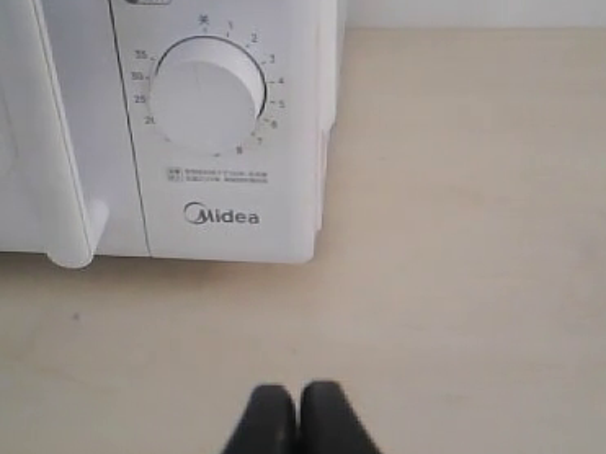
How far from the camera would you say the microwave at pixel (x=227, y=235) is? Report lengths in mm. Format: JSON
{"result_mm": 377}
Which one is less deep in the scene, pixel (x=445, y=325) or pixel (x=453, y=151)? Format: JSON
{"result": "pixel (x=445, y=325)"}
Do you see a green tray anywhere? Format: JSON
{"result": false}
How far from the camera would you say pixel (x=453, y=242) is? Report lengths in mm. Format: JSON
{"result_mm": 424}
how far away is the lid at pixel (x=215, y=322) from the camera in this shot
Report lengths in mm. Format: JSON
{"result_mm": null}
